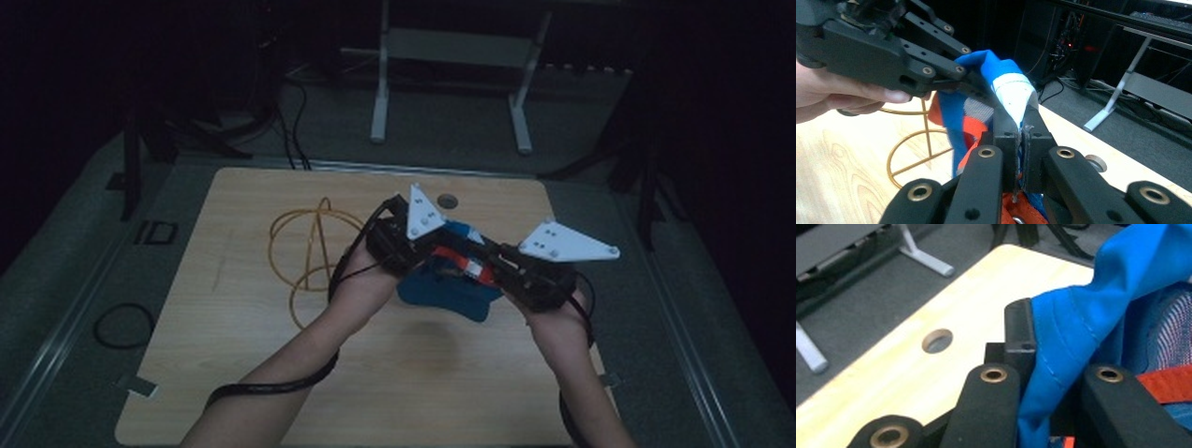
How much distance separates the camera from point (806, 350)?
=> Around 1.4 m
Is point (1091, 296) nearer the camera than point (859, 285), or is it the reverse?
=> Point (1091, 296)
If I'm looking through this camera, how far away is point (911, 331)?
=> Around 0.5 m
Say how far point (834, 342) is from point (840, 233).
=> Around 0.5 m
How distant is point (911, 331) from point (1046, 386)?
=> Around 0.5 m
